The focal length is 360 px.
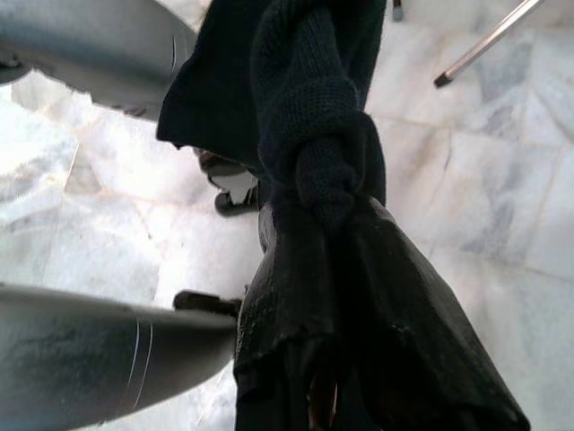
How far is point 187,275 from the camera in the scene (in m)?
0.80

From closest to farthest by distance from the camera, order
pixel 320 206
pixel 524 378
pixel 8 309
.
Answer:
pixel 320 206
pixel 8 309
pixel 524 378

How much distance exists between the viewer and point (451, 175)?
2.646ft

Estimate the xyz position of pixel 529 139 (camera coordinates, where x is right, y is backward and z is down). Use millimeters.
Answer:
(545, -807, -159)

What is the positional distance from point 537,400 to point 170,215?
0.85 m

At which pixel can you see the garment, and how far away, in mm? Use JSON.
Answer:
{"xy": [323, 179], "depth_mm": 76}

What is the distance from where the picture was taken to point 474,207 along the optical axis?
0.79 m

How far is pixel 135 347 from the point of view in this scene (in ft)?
0.84

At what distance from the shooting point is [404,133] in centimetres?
84.1

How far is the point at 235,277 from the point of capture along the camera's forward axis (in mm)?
780

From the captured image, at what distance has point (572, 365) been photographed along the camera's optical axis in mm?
702

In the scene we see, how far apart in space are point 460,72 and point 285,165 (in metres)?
0.94

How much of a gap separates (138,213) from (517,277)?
850mm

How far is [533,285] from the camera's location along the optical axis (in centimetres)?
73.9

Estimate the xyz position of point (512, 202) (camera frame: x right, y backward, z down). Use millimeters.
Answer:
(489, -780, -18)

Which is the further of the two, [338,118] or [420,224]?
[420,224]

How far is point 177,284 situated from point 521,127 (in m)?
0.85

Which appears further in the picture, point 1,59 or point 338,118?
point 1,59
